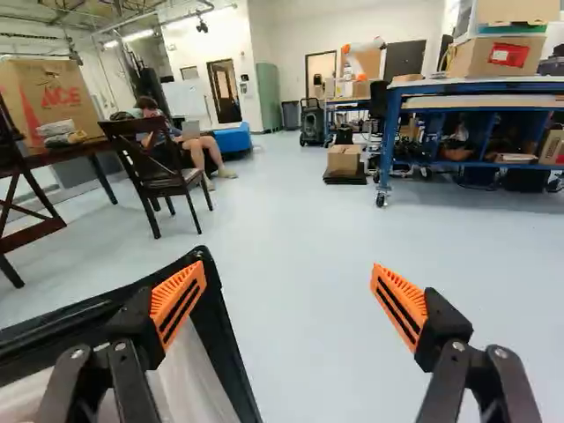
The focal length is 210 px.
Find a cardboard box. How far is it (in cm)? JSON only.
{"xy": [492, 56], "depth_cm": 129.5}
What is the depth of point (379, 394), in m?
0.73
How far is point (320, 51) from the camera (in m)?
6.22
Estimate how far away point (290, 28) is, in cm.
611.9
